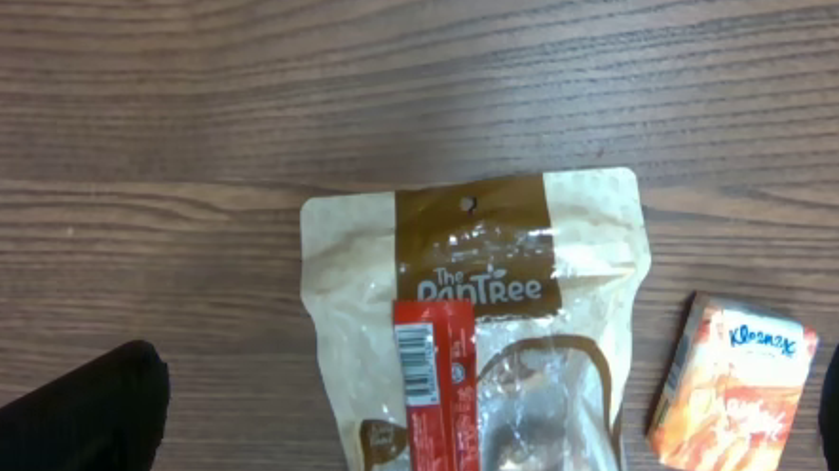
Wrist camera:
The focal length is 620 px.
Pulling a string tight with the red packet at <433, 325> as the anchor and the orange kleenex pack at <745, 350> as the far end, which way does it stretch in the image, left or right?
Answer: right
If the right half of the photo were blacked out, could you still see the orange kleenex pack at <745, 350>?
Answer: no
